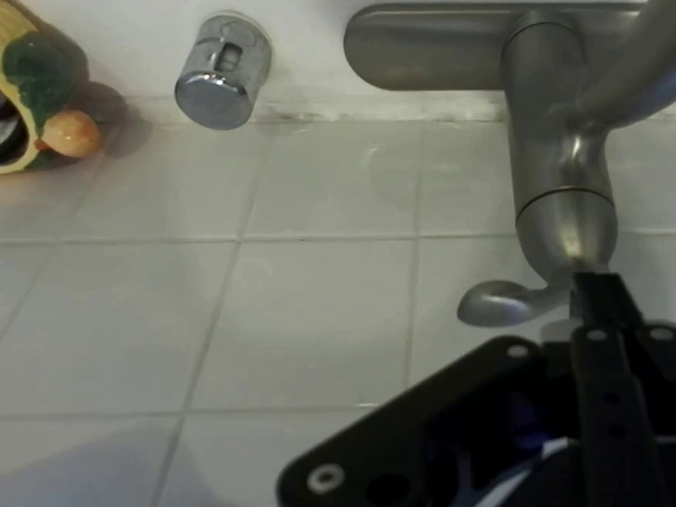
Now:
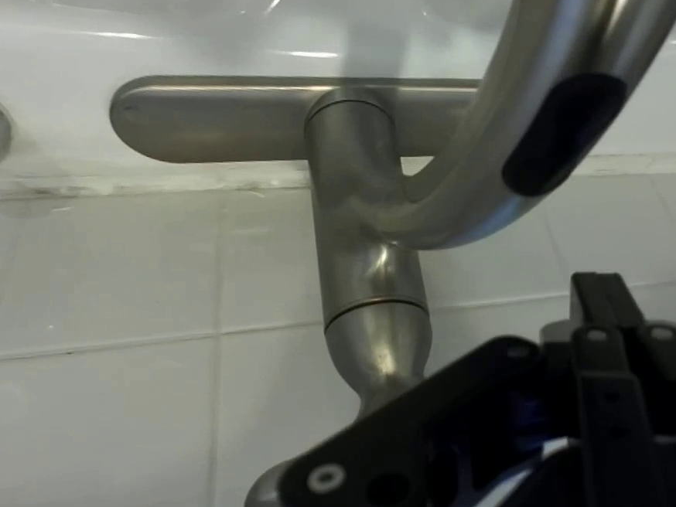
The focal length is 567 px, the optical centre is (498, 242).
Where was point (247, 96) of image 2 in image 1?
[454, 23]
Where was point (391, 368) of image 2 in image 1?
[578, 252]
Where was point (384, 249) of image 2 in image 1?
[577, 139]
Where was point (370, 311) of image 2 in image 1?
[559, 198]
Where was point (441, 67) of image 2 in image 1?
out of view
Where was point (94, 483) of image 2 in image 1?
[317, 340]
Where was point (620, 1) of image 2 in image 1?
out of view
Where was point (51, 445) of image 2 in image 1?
[287, 307]
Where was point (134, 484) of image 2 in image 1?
[347, 346]
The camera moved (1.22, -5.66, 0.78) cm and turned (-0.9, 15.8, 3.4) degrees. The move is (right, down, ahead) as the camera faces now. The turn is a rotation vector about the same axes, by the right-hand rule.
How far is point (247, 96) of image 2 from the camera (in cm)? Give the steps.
In image 1: (454, 23)
Lens distortion: small
With the camera's turn undone = (454, 23) rotated by (0.9, -15.8, -3.4) degrees = (274, 6)
Disparity in y = 6 - 96 = -90 px
Pixels from centre = 6 - 242 = -236 px
Depth = (focal length × move down - pixels from centre × move ahead) / disparity = (567 × (-5.66) - (-236) × 0.78) / (-90) = (-3209.22 - (-184.08)) / (-90) = -3025.14 / (-90) = 33.6 cm
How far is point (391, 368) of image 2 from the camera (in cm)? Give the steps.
In image 1: (578, 252)
Lens distortion: small
With the camera's turn undone = (578, 252) rotated by (0.9, -15.8, -3.4) degrees = (421, 243)
Disparity in y = 243 - 368 = -125 px
Pixels from centre = 243 - 242 = 1 px
Depth = (focal length × move down - pixels from centre × move ahead) / disparity = (567 × (-5.66) - 1 × 0.78) / (-125) = (-3209.22 - 0.78) / (-125) = -3210 / (-125) = 25.7 cm
